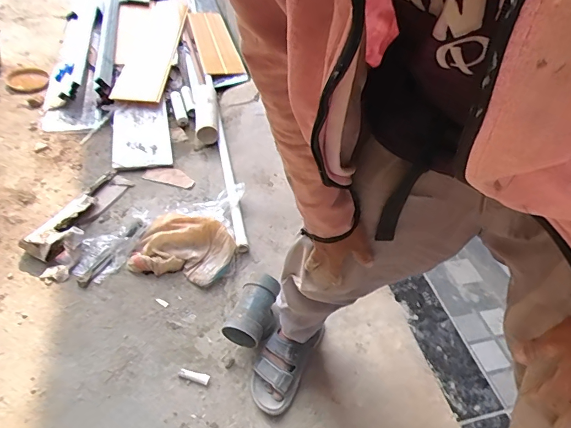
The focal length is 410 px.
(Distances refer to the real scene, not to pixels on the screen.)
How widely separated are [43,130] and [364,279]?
1.555 m

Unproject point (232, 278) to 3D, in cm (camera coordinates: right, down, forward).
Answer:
(-15.9, 19.3, 123.8)

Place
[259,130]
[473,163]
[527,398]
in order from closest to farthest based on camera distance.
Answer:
[473,163] < [527,398] < [259,130]

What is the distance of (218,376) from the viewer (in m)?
1.008

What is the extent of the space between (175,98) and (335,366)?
1.483m

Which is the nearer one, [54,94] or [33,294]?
[33,294]

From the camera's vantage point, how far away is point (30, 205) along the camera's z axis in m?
1.353

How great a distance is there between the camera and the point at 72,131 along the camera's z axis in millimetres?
1691

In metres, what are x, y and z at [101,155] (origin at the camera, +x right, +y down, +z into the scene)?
(-0.703, -0.222, 1.587)

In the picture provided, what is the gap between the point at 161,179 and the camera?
1.555 metres

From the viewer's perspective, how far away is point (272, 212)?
4.633ft

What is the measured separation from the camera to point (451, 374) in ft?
3.218

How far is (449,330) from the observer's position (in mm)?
1069

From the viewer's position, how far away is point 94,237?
1.275 meters

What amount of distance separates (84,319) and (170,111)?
3.671 feet

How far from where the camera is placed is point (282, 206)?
142.8 centimetres

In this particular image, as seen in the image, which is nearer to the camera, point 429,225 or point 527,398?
point 527,398

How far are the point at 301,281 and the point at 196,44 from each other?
7.381 feet

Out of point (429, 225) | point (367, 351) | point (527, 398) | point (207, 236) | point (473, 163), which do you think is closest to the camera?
point (473, 163)

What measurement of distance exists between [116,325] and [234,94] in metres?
1.332

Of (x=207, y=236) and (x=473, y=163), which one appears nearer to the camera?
(x=473, y=163)

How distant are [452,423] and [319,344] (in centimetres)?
34.1

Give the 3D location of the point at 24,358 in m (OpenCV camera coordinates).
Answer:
(-0.622, 0.346, 0.989)
